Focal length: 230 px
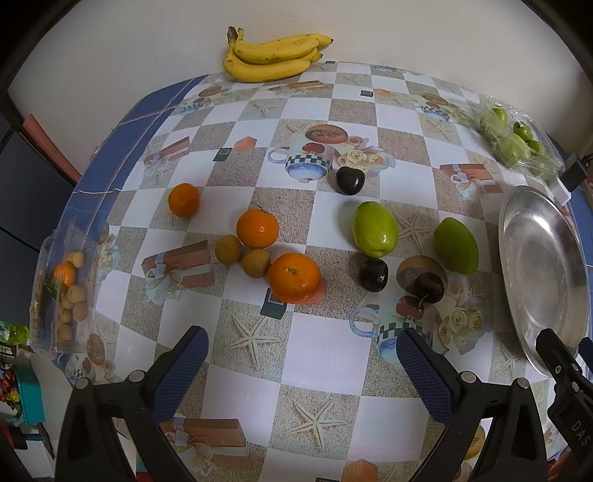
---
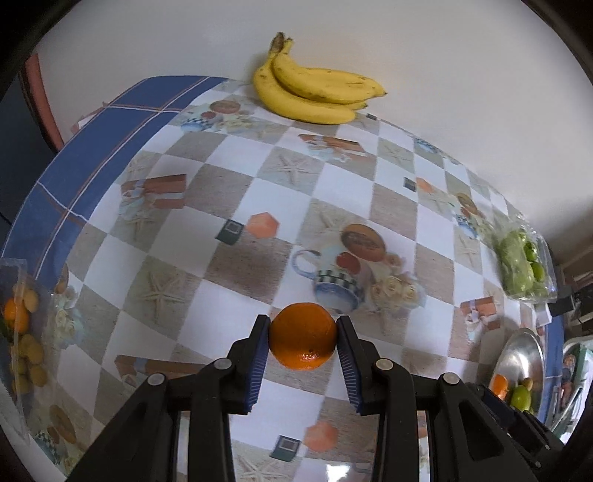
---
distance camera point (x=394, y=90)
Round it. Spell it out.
Twenty-nine centimetres.

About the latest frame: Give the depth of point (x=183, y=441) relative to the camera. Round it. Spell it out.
Twelve centimetres.

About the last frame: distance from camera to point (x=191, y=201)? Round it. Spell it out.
Twenty-one centimetres.

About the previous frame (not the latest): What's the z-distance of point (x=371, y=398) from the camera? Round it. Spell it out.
Fifteen centimetres.

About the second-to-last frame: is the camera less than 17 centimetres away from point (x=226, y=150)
No.

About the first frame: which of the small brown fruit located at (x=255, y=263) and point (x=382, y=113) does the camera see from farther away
Point (x=382, y=113).

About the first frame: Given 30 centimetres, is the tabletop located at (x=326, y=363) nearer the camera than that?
Yes.

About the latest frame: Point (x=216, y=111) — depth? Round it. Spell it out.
Twenty-eight centimetres.

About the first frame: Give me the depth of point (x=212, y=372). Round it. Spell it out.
Seventeen centimetres.

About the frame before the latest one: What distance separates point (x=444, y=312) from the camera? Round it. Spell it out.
Seventeen centimetres.

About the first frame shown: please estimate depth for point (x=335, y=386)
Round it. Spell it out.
Sixteen centimetres.

